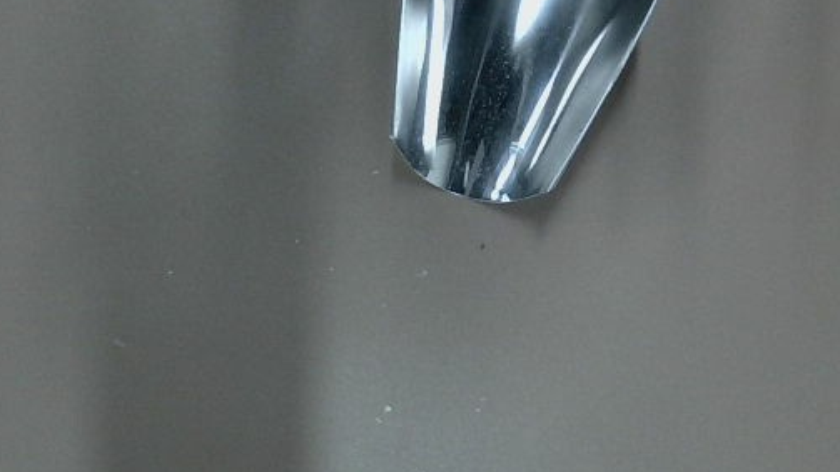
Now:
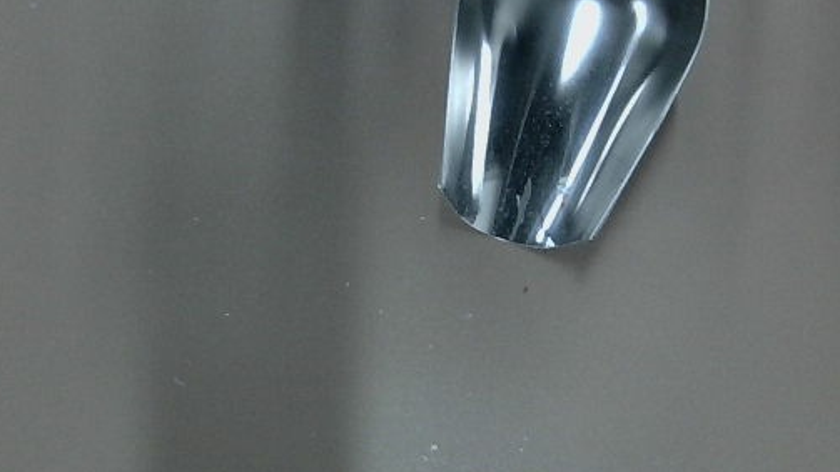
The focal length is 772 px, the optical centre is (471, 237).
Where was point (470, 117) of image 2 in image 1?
[423, 67]
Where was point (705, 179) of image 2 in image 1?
[666, 134]
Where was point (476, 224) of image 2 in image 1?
[430, 178]
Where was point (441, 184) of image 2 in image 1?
[394, 135]
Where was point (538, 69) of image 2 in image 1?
[494, 17]
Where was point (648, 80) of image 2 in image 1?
[609, 27]
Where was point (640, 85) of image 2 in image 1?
[600, 32]
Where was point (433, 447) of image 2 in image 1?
[386, 409]
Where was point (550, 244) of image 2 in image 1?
[506, 200]
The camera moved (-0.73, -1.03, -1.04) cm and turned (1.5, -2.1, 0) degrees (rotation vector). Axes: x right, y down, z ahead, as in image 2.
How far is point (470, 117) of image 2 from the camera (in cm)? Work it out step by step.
Same point in image 1: (423, 67)
Lens distortion: small
Without the rotation = (423, 67) rotated by (-1.5, 2.1, 0) degrees = (452, 88)
Parallax in y = 88 - 117 = -29 px
Pixels from centre = 88 - 237 = -149 px
Depth = (focal length * move down - pixels from centre * move ahead) / parallax = (772 * (-1.03) - (-149) * (-1.04)) / (-29) = (-795.16 - 154.96) / (-29) = -950.12 / (-29) = 32.8 cm
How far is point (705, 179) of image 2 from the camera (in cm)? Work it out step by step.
Same point in image 1: (666, 134)
Lens distortion: small
Without the rotation = (666, 134) rotated by (-1.5, 2.1, 0) degrees = (696, 154)
Parallax in y = 154 - 179 = -25 px
Pixels from centre = 154 - 237 = -83 px
Depth = (focal length * move down - pixels from centre * move ahead) / parallax = (772 * (-1.03) - (-83) * (-1.04)) / (-25) = (-795.16 - 86.32) / (-25) = -881.48 / (-25) = 35.3 cm
